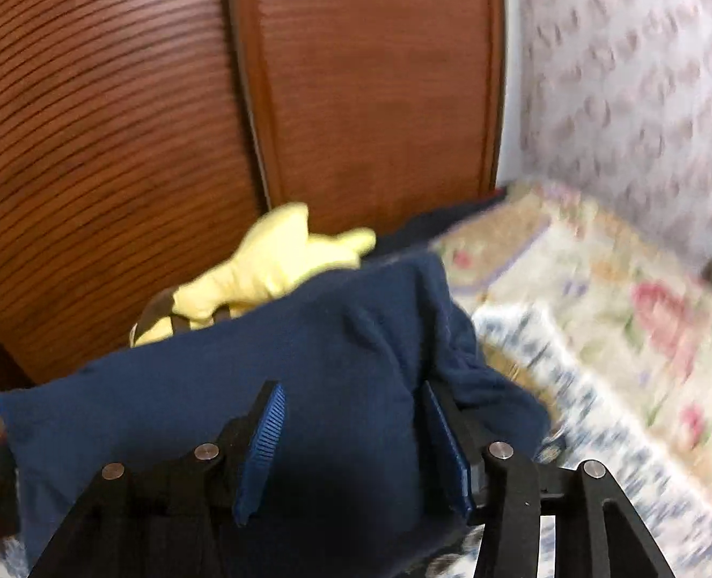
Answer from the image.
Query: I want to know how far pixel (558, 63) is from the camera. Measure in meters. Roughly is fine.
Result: Roughly 1.18 m from the viewpoint.
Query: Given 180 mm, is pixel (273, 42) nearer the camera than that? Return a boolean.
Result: false
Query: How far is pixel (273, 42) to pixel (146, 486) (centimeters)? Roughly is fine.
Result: Roughly 59 cm in a straight line.
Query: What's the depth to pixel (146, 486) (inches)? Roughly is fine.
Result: 2 in from the camera.
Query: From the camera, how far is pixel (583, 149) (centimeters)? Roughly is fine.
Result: The depth is 134 cm.
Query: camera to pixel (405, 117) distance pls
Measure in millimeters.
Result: It's 668 mm away.
